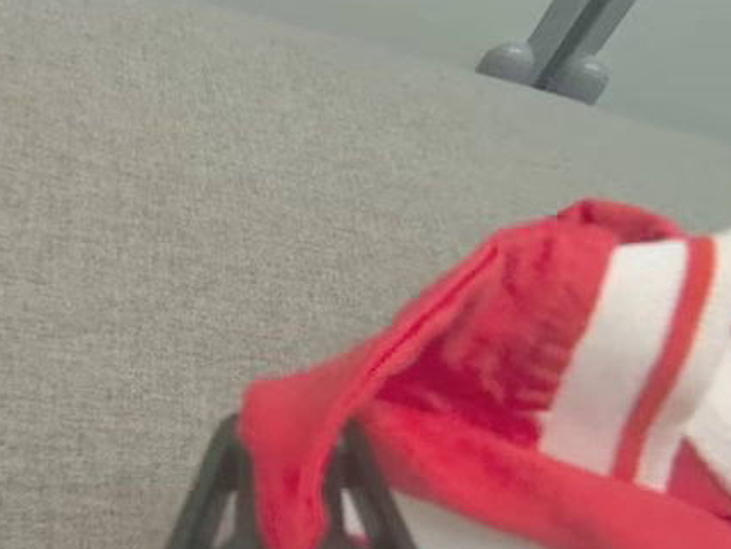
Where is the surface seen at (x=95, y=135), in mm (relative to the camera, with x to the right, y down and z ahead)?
(-74, -38, 234)

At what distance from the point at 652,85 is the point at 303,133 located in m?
0.535

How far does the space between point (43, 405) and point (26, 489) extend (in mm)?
20

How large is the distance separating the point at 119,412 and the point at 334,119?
143 mm

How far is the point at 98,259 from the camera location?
201 millimetres

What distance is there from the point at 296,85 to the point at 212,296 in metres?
0.112

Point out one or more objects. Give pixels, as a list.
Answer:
- fabric [587, 408]

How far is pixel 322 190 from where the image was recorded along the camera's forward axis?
0.253 metres

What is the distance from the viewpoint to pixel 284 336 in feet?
0.676

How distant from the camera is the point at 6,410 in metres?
0.164

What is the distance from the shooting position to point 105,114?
24.3 centimetres

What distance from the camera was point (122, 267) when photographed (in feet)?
0.664

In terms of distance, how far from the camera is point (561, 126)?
34.6cm

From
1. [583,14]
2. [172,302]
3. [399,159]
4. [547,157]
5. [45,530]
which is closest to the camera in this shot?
[45,530]

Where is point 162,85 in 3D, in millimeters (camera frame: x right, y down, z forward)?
(-63, -58, 264)

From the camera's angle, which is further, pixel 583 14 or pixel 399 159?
pixel 583 14

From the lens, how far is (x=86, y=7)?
28.4cm

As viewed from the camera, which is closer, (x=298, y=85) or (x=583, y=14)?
(x=298, y=85)
